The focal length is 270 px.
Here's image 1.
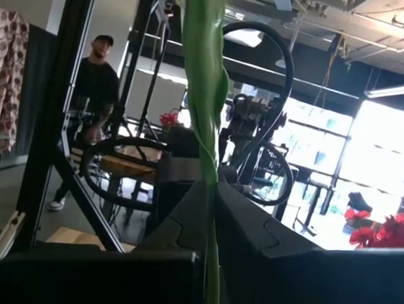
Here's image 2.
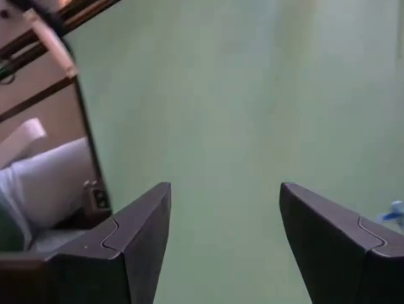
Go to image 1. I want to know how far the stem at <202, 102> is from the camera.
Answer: Approx. 105 millimetres.
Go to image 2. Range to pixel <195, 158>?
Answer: Approx. 505 millimetres.
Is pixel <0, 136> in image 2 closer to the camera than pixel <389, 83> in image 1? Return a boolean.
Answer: True
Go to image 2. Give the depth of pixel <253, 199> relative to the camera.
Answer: Approx. 456 millimetres.
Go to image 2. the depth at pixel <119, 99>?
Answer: Approx. 589 millimetres.
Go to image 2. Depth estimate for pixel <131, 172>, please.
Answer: Approx. 543 millimetres.
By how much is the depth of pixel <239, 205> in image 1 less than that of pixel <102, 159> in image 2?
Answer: 491 millimetres.
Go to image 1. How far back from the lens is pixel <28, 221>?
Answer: Approx. 484 millimetres.
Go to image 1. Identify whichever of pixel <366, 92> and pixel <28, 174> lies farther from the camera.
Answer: Pixel <366, 92>.
